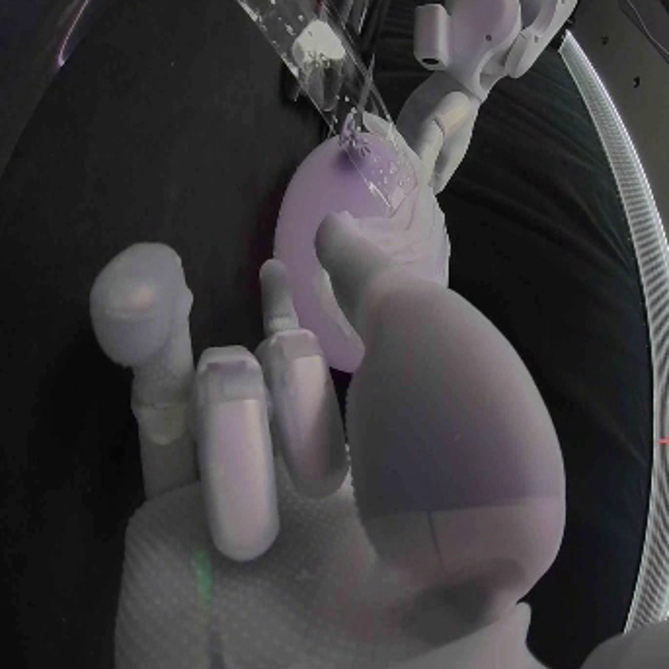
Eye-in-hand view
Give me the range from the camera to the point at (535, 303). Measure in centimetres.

About 77.9 centimetres.

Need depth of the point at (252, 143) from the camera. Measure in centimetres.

About 14.5 centimetres from the camera.

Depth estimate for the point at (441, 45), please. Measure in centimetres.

About 17.7 centimetres from the camera.

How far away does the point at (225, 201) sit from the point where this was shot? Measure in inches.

5.3 inches.

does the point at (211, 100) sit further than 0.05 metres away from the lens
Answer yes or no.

yes

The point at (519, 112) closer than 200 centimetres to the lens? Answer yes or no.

yes

